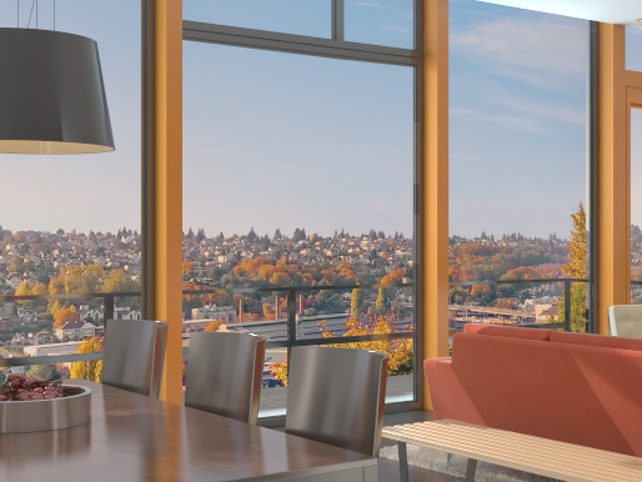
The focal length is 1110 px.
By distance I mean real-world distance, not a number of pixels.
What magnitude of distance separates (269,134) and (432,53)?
1.52 m

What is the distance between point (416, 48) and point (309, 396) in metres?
5.35

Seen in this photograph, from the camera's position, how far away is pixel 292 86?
7.82 meters

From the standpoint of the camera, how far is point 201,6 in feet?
24.4

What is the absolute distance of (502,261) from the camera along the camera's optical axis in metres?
8.92

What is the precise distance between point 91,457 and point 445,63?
5827 millimetres

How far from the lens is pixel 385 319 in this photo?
27.1 ft

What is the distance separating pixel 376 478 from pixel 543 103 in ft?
21.8

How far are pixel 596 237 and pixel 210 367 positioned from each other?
20.1 feet

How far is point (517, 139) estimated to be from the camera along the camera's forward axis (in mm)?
9013

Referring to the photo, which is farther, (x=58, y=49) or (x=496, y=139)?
(x=496, y=139)

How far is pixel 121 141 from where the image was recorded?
7.12m

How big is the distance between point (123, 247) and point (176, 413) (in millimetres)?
3452

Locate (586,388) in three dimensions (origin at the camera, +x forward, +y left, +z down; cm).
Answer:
(514, -125, 70)

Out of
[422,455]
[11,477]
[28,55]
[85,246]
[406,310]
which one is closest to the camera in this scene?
[11,477]

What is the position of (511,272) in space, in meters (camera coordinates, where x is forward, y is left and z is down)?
(8.98, -1.56, 0.26)

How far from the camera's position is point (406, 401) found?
836cm

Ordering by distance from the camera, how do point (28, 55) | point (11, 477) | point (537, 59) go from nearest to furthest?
point (11, 477), point (28, 55), point (537, 59)

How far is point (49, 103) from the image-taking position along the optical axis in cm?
342

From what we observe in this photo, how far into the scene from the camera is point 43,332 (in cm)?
684

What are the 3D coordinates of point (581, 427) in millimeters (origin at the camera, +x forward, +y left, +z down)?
(5222, -1243, 891)

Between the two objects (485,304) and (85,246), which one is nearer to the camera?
(85,246)

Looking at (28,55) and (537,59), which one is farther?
(537,59)
